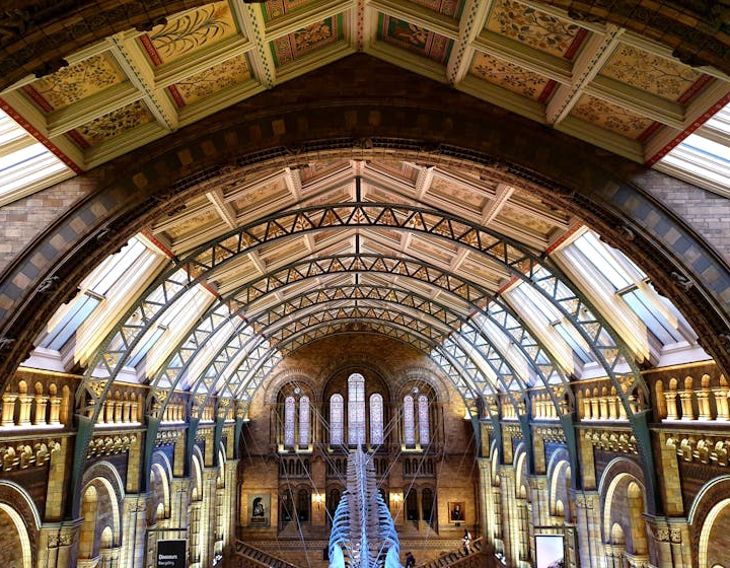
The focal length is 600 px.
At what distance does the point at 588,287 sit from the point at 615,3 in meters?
11.3

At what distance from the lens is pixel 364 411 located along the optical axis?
4338 centimetres

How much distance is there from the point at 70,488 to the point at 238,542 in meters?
24.1

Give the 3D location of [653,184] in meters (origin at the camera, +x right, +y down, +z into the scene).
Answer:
(5.07, -1.76, 10.58)

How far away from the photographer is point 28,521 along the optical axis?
15.4m

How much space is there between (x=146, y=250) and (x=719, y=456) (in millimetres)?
14997

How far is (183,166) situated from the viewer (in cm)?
1110

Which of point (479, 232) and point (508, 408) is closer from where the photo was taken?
point (479, 232)

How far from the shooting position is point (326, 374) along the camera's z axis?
43409 millimetres

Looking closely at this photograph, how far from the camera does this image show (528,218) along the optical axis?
15652 mm

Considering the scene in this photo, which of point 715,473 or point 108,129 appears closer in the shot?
point 108,129

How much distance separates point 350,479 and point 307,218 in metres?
20.3

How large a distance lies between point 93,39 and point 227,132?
477cm

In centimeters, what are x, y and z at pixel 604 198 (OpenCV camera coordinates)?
(428, -153, 1073)

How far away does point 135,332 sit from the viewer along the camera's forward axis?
61.7 feet

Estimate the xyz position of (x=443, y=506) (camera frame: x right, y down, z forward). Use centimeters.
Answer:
(543, 1538, 4148)

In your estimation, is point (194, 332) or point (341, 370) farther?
point (341, 370)

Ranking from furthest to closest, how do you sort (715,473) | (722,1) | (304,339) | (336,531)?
(304,339) > (336,531) > (715,473) > (722,1)

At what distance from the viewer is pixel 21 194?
10.3 metres

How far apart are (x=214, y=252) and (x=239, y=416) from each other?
2445 centimetres

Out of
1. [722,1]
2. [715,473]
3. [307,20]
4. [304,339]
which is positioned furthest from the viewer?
[304,339]

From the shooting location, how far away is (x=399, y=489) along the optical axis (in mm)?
42125

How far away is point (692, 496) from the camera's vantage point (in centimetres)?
1512
